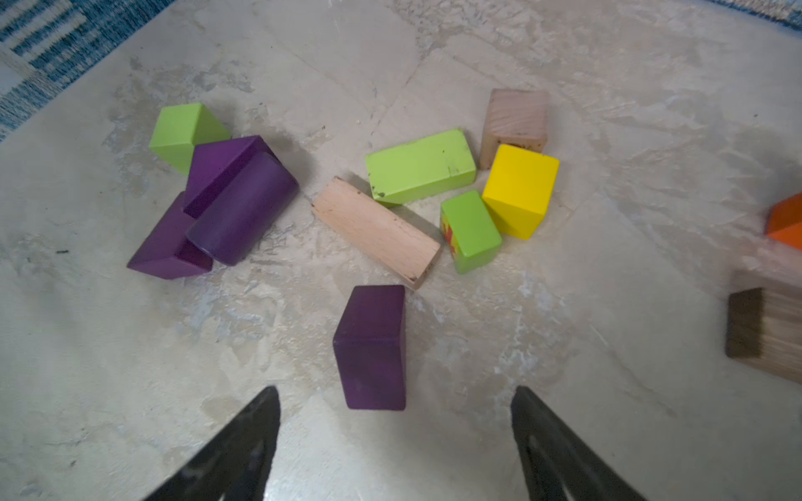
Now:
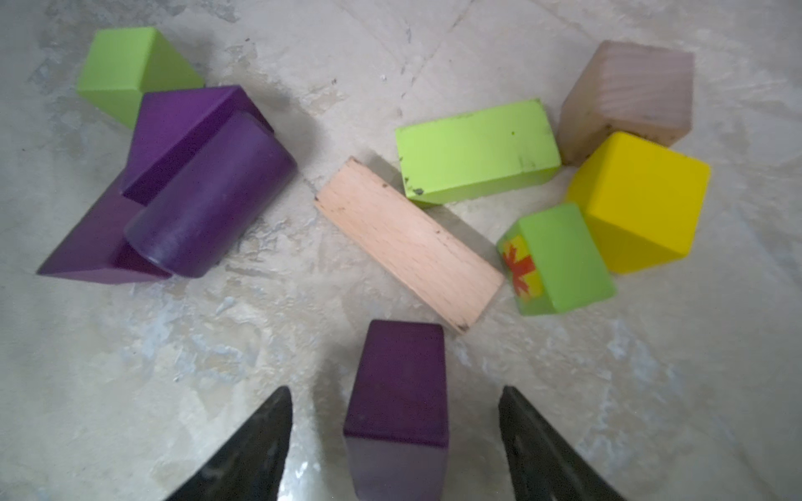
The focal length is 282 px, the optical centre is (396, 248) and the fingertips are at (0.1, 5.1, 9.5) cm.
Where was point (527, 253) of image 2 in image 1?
[448, 223]
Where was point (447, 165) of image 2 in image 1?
[400, 176]
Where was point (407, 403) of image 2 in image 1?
[374, 324]
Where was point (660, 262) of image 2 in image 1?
[540, 225]
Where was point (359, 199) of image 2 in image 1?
[342, 203]
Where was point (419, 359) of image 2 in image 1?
[384, 302]
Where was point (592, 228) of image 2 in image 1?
[488, 205]
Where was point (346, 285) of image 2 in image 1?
[335, 265]
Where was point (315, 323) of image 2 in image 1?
[315, 292]
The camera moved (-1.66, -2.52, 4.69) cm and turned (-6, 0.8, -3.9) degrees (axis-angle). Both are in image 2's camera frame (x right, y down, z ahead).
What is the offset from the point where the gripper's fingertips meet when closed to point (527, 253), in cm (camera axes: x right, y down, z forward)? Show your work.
In image 1: (448, 223)
Lens distortion: small
Without the rotation = (448, 223) rotated by (6, -0.8, 3.9) degrees = (447, 197)
Shift in x = 447 - 527 = -80 px
Pixels from centre = 447 - 396 = 51 px
Depth = (focal length * move right - pixels from centre * move ahead) / shift = (282 * (-1.66) - 51 * 4.69) / (-80) = (-468.12 - 239.19) / (-80) = -707.31 / (-80) = 8.8 cm
Right of the camera = (x - centre x) * depth / focal length = (527 - 396) * 8.8 / 282 = 4.1 cm
Down from the camera = (y - centre y) * depth / focal length = (253 - 248) * 8.8 / 282 = 0.2 cm
From the fingertips = (right, down, depth) - fingertips = (4.1, 0.2, 8.8) - (0.1, 5.1, 9.5) = (4.0, -4.9, -0.7) cm
Would closing now pinch that exact spot? no
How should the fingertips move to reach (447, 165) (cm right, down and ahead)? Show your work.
In image 1: (400, 176)
Lens distortion: small
Without the rotation = (400, 176) rotated by (6, -0.8, 3.9) degrees = (402, 144)
Shift in x = 402 - 447 = -45 px
Pixels from centre = 402 - 396 = 6 px
Depth = (focal length * move right - pixels from centre * move ahead) / shift = (282 * (-1.66) - 6 * 4.69) / (-45) = (-468.12 - 28.14) / (-45) = -496.26 / (-45) = 11.0 cm
Right of the camera ~ 2.0 cm
Down from the camera ~ -3.0 cm
From the fingertips = (right, down, depth) - fingertips = (2.0, -3.0, 11.0) - (0.1, 5.1, 9.5) = (1.9, -8.1, 1.5) cm
Would closing now pinch that exact spot? no
